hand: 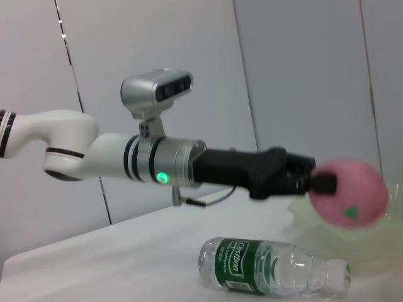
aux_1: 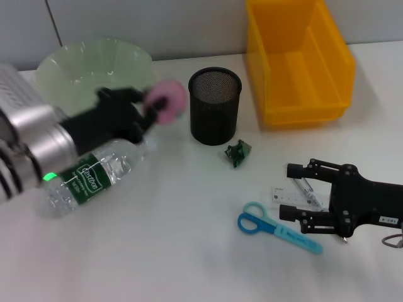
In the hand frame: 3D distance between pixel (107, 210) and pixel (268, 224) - 38.6 centimetres
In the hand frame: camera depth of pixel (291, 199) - 79.5 centimetres
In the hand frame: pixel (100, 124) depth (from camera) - 84.8 centimetres
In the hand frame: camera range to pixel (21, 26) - 77.3 centimetres
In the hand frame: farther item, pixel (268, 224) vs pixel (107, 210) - pixel (107, 210)
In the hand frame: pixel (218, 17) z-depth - 93.4 centimetres
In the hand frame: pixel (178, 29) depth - 89.8 centimetres
